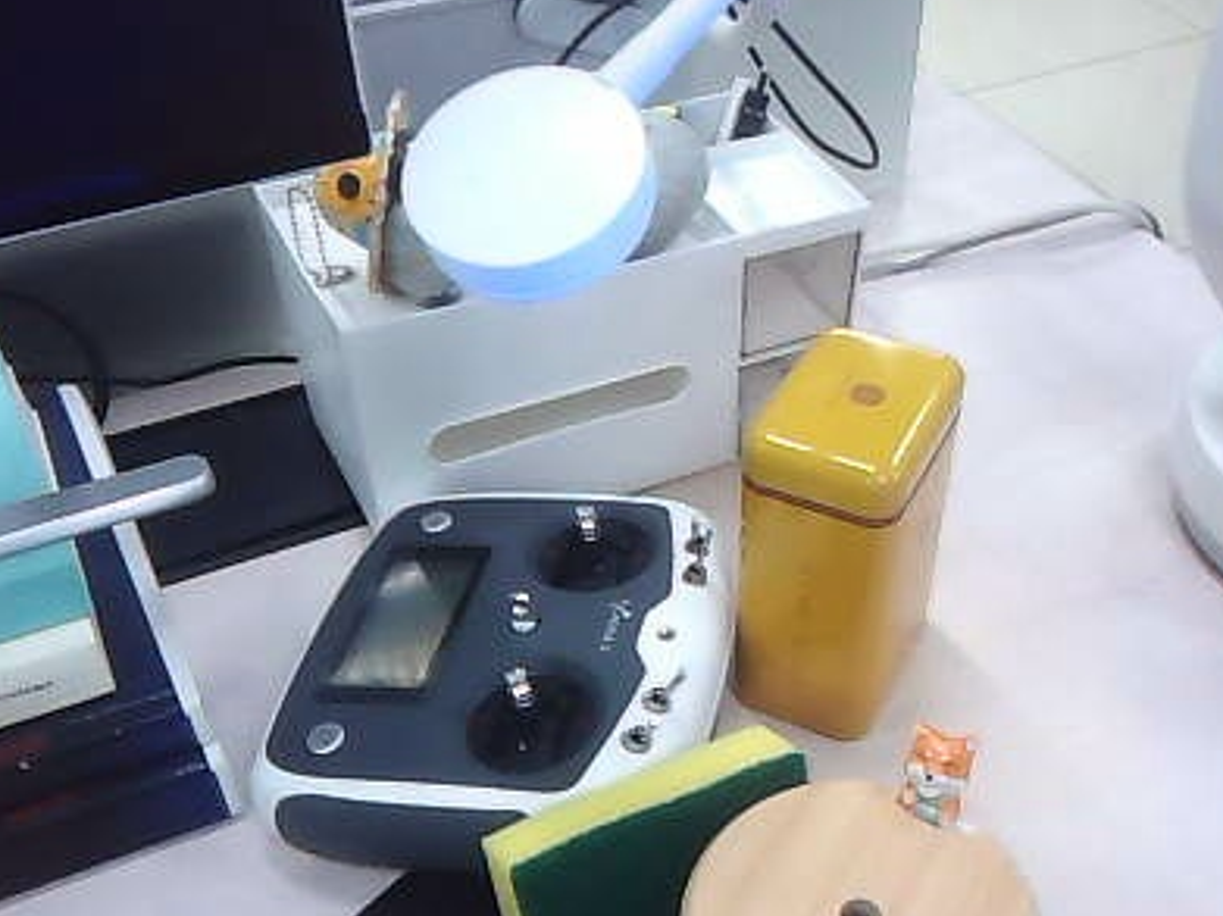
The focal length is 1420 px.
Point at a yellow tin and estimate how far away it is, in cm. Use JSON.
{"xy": [852, 439], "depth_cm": 48.0}
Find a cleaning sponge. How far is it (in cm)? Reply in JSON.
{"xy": [586, 870], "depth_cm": 43.6}
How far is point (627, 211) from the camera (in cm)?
36.6
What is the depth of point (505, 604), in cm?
53.5
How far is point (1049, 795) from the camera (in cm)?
55.0
